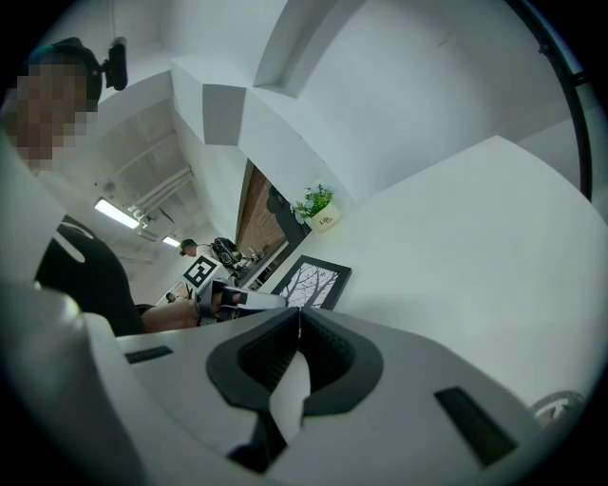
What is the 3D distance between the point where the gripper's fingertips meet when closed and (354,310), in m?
0.111

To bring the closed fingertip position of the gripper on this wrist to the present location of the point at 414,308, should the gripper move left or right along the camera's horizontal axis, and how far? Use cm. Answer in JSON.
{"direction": "right", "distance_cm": 12.1}

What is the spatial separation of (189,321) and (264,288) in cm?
37.2

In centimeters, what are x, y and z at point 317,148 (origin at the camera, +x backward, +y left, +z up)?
(-51.1, -5.7, 35.7)

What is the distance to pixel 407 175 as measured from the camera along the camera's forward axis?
1.316ft

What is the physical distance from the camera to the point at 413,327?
4.08 inches

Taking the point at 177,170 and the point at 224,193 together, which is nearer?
the point at 224,193

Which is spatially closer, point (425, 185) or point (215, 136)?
point (425, 185)

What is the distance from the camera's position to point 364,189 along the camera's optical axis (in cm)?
53.0

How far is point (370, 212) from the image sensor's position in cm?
39.6

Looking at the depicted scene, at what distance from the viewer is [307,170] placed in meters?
0.607

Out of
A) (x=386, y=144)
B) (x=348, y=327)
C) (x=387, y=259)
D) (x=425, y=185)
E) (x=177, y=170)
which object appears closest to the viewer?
(x=348, y=327)

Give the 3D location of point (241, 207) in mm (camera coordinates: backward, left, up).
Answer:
(-1806, 818, 422)

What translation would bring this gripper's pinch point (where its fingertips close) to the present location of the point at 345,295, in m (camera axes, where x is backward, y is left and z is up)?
(-0.106, -0.073, -0.036)

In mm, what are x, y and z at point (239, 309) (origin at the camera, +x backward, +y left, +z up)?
(-212, 104, -117)

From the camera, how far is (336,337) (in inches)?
2.76

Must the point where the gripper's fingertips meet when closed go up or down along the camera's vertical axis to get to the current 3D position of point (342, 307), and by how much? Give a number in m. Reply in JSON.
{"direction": "down", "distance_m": 0.048}

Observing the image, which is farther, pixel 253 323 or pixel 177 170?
pixel 177 170

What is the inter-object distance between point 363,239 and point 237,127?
865 millimetres

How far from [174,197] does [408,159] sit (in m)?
3.963

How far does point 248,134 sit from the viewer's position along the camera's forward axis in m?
0.651

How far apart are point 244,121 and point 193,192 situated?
134.27 inches

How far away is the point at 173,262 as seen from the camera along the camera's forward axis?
3.395 m

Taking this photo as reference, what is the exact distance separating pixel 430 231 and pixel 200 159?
7.404ft

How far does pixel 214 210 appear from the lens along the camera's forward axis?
110.27 inches

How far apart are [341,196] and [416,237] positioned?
0.435 meters

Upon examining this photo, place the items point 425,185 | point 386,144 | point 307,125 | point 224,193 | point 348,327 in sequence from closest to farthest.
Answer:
point 348,327, point 425,185, point 386,144, point 307,125, point 224,193
